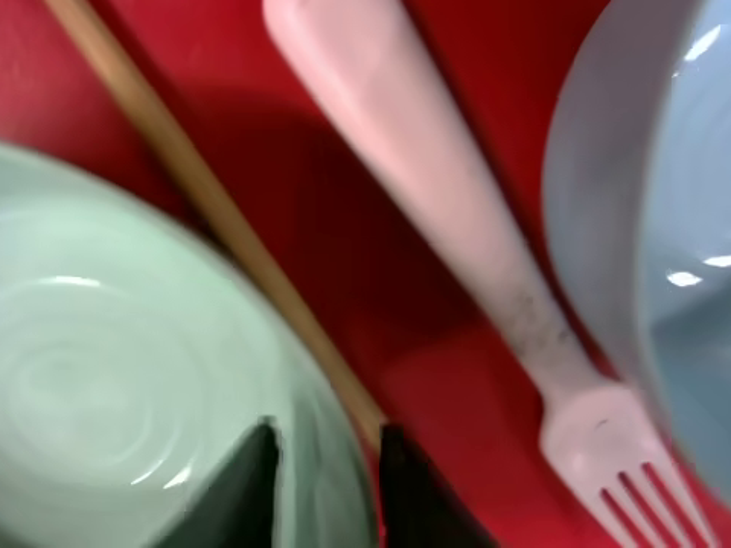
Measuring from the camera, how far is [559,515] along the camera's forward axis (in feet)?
0.440

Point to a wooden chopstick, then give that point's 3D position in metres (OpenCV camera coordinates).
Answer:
(224, 229), at (-0.028, -0.009, 0.098)

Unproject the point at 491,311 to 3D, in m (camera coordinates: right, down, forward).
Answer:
(0.028, 0.008, 0.112)

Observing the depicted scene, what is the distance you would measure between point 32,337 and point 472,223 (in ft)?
0.307

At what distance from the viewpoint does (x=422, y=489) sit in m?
0.067

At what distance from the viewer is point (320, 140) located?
100mm

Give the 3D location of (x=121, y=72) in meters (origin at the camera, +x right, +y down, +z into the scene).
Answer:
(-0.046, -0.038, 0.090)

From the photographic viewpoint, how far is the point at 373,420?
116 mm

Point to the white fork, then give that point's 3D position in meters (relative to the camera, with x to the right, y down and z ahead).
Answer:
(483, 261), at (0.025, -0.003, 0.107)

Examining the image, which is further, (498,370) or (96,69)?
(498,370)

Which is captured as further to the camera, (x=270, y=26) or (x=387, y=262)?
(x=387, y=262)

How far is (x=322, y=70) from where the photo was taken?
89 mm

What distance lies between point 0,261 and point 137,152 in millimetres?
34

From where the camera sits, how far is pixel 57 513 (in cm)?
10.7

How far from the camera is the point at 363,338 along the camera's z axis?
113 mm

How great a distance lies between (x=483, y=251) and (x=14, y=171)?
0.308 feet

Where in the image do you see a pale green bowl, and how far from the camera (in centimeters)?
(43, 350), 9.7 centimeters

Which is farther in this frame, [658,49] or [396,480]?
[658,49]

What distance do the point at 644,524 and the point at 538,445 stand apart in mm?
40

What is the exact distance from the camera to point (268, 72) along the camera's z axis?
9.5 centimetres
